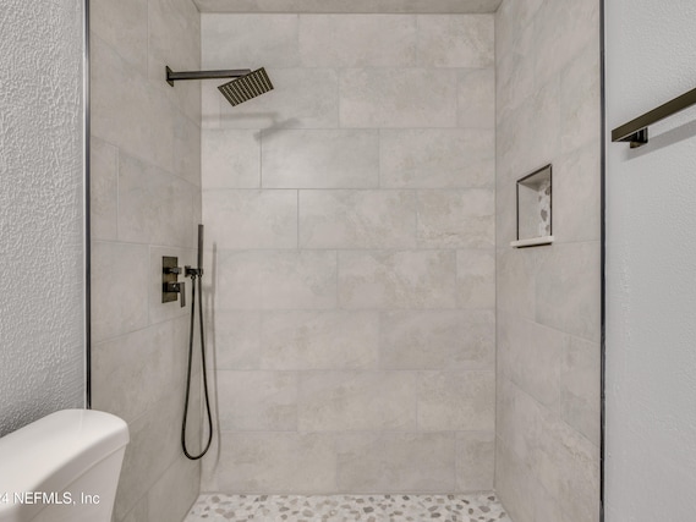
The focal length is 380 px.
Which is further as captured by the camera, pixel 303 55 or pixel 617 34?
pixel 303 55

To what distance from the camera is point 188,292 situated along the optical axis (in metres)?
1.76

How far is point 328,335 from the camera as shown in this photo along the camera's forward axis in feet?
6.09

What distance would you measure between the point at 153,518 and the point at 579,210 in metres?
1.78

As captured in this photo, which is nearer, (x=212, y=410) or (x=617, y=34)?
(x=617, y=34)

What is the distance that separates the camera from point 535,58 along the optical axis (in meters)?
1.39

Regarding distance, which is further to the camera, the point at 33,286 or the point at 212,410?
the point at 212,410

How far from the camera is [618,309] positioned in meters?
0.93

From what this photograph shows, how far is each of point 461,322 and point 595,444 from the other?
85cm

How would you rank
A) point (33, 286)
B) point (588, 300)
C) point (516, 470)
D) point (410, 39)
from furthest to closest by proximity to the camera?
point (410, 39) > point (516, 470) > point (588, 300) > point (33, 286)

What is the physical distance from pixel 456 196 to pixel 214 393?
4.94 feet

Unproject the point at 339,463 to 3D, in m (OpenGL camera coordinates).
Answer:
(-0.04, -0.98, -1.84)

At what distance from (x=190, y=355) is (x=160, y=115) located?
100 centimetres

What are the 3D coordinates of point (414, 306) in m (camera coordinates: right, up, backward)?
(0.32, -0.22, -1.85)

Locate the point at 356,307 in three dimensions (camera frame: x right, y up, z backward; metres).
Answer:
(0.04, -0.23, -1.85)

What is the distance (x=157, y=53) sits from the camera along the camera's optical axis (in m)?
1.42

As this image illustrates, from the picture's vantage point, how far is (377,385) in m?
1.85

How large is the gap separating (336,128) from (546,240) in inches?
42.8

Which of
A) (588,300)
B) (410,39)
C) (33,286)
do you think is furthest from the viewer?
(410,39)

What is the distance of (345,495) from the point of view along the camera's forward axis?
1.84 m

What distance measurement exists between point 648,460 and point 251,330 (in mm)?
1529

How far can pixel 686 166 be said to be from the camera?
73 centimetres

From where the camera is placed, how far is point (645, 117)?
0.75 metres
